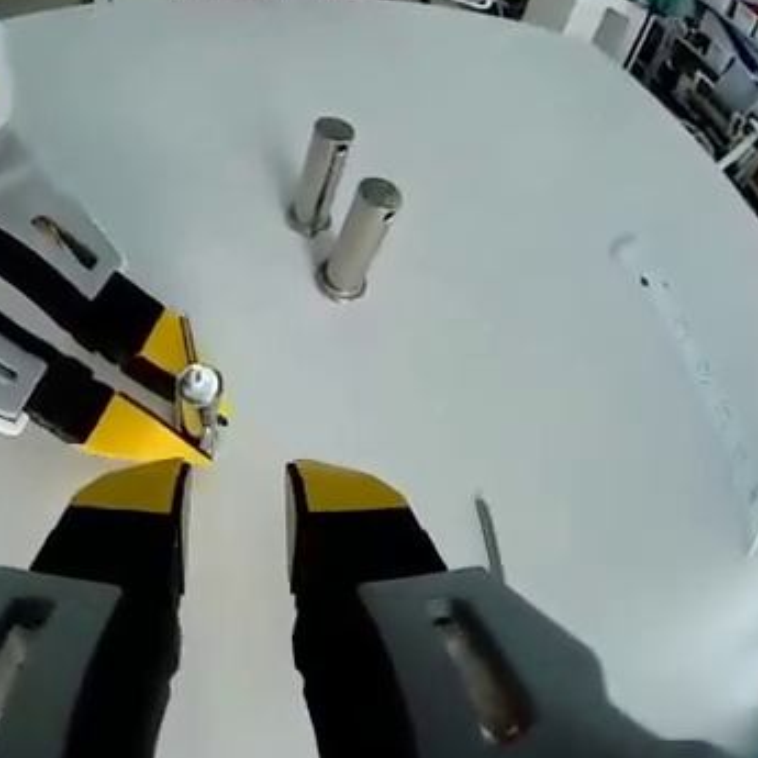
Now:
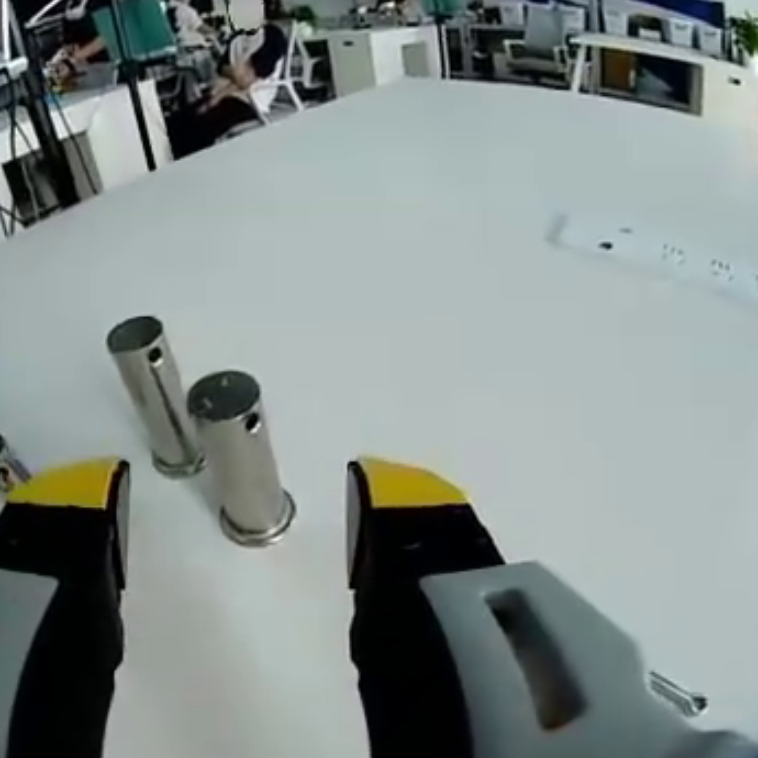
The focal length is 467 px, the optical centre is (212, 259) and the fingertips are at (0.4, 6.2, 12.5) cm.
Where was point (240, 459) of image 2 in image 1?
[368, 234]
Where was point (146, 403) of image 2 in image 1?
[309, 173]
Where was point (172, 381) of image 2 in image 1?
[338, 168]
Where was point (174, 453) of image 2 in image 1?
[307, 214]
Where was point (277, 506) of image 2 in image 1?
[358, 282]
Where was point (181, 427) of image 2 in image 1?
[323, 201]
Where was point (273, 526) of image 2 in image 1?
[347, 291]
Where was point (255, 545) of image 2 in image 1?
[331, 298]
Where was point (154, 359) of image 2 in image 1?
[340, 150]
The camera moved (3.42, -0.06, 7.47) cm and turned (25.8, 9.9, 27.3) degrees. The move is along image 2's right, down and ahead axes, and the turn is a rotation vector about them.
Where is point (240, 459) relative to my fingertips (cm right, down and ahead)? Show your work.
In image 1: (368, 234)
Lens distortion: too large to triangulate
Estimated depth ≈ 11.6 cm
Right of the camera ≈ 0.7 cm
Down from the camera ≈ 5.3 cm
Offset = (right, down, depth) − fingertips = (0.7, 5.3, 11.6) − (0.4, 6.2, 12.5) = (0.3, -0.9, -0.9) cm
Between the fingers? yes
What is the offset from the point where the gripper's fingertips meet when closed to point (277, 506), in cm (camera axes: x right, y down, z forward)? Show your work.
In image 1: (358, 282)
Lens distortion: too large to triangulate
Estimated depth ≈ 13.1 cm
Right of the camera ≈ 2.1 cm
Down from the camera ≈ 7.8 cm
Offset = (right, down, depth) − fingertips = (2.1, 7.8, 13.1) − (0.4, 6.2, 12.5) = (1.7, 1.6, 0.6) cm
Between the fingers? maybe
